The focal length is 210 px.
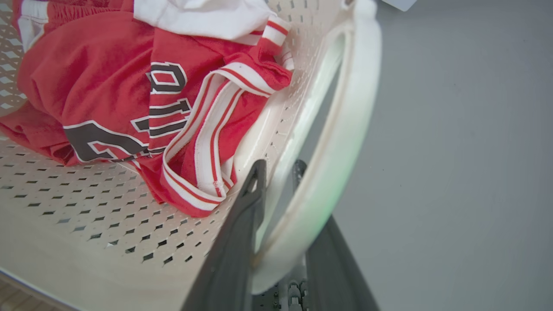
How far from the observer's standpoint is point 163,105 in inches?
7.49

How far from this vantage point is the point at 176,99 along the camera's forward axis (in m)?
0.20

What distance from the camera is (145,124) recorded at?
19.7cm
